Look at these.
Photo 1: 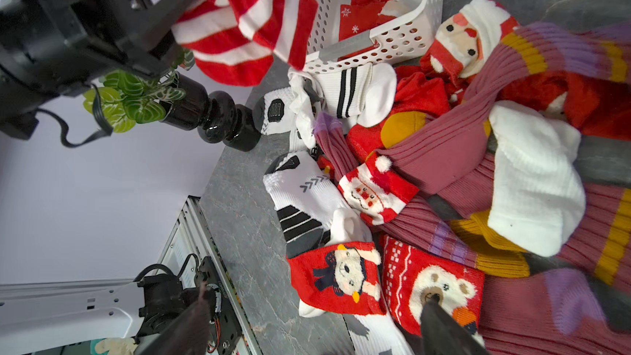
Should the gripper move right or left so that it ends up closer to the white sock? right
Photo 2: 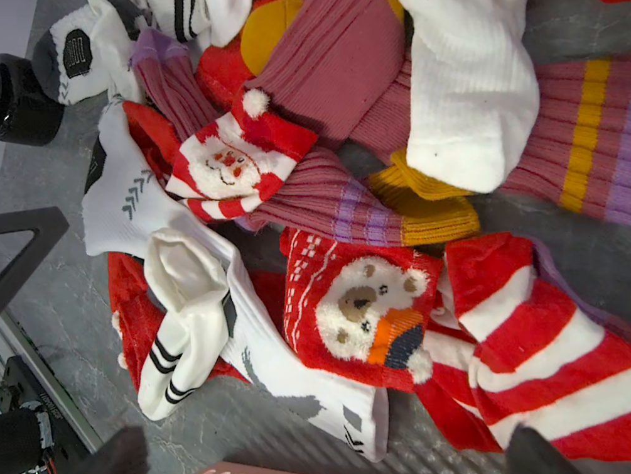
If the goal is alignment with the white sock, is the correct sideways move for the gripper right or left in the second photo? right
